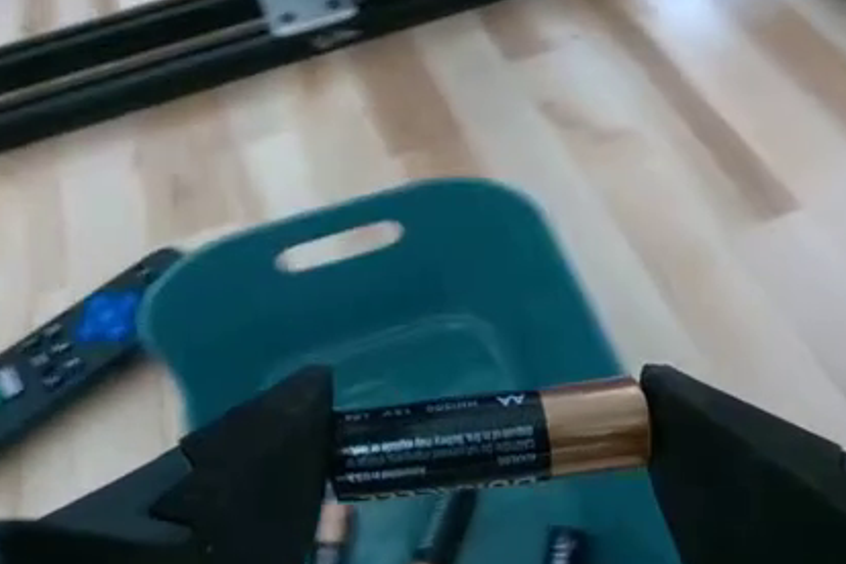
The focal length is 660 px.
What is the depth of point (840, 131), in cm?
34.0
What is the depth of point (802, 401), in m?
0.266
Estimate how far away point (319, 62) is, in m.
0.400
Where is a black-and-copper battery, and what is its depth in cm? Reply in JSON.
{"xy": [491, 436], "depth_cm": 9.6}
